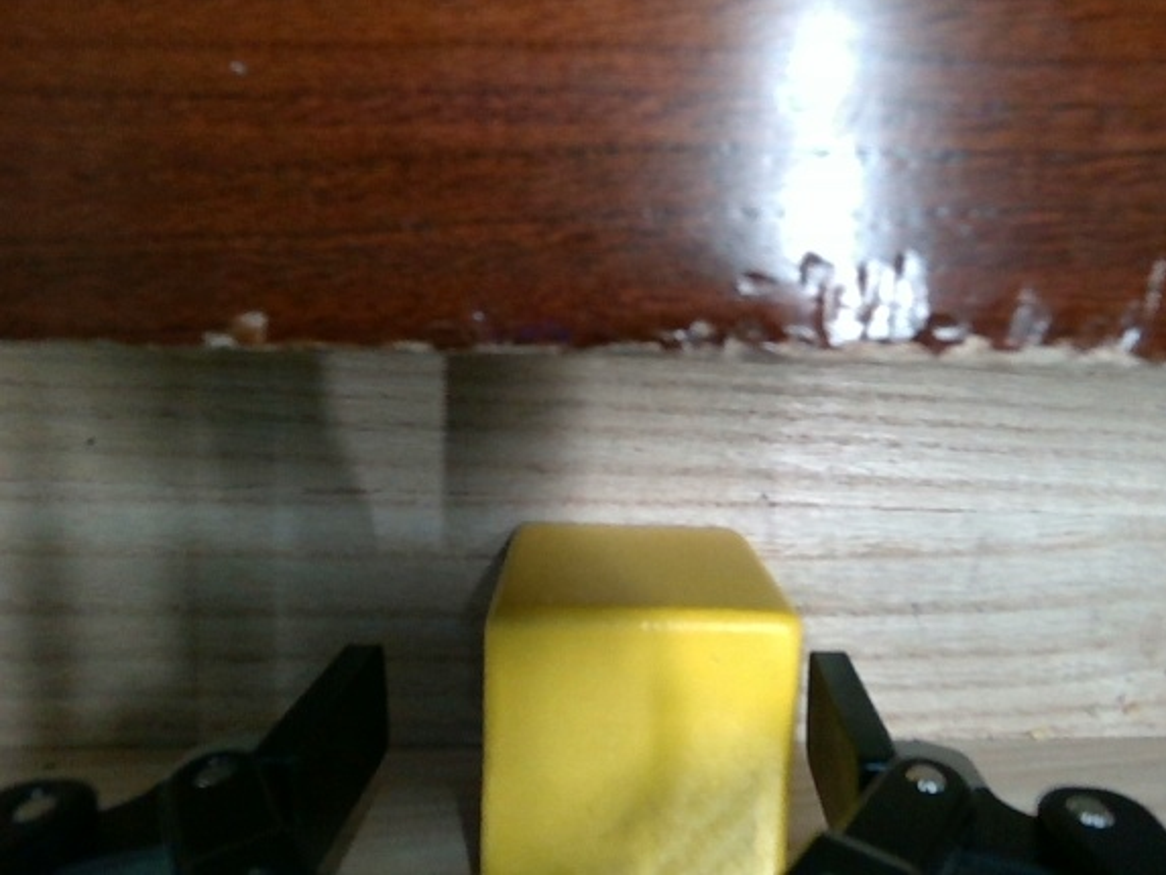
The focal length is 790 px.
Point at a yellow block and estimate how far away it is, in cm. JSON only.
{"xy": [644, 646], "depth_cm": 12.4}
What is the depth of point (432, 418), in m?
0.162
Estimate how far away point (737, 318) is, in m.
0.080
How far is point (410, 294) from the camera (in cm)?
7.6
